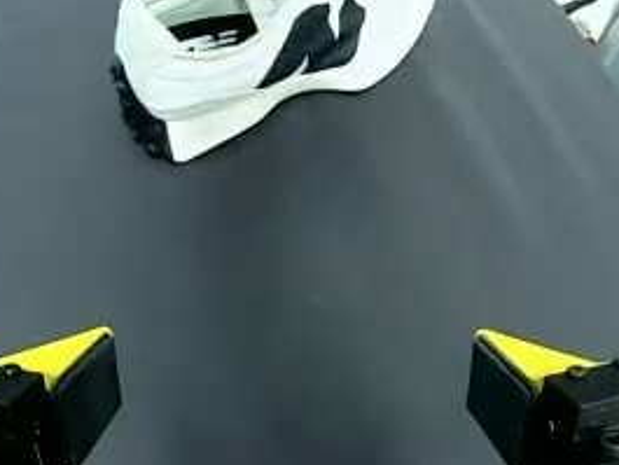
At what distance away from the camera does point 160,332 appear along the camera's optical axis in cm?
29.4

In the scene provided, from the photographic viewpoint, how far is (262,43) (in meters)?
0.292

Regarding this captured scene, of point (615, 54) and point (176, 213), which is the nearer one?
point (176, 213)

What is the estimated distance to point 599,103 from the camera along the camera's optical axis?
0.426 metres

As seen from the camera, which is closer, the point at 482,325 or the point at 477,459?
the point at 477,459

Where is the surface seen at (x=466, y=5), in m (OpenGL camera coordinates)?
(0.163, 0.227, -0.448)

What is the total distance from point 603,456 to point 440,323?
0.260 meters

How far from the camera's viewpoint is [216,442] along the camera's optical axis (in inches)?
10.79

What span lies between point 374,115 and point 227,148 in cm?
11.9

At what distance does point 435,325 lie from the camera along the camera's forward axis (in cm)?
32.1

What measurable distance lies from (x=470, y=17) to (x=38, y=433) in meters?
0.494

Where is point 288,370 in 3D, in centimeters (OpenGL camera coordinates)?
(-1.2, -8.6, -29.7)

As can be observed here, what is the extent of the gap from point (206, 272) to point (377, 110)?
0.601 feet

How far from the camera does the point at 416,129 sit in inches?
14.89

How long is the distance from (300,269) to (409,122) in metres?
0.152

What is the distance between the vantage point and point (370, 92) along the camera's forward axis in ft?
1.265

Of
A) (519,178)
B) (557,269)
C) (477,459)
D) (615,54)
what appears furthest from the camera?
(615,54)

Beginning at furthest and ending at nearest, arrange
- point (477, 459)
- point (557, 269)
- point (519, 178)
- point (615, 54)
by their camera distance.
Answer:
point (615, 54) → point (519, 178) → point (557, 269) → point (477, 459)

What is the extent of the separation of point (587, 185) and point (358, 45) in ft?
0.769

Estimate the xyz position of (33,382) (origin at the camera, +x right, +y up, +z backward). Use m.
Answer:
(-0.044, -0.026, -0.069)

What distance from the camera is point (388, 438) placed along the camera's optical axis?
0.949 ft

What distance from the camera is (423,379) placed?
30.6 centimetres

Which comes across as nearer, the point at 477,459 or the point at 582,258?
the point at 477,459
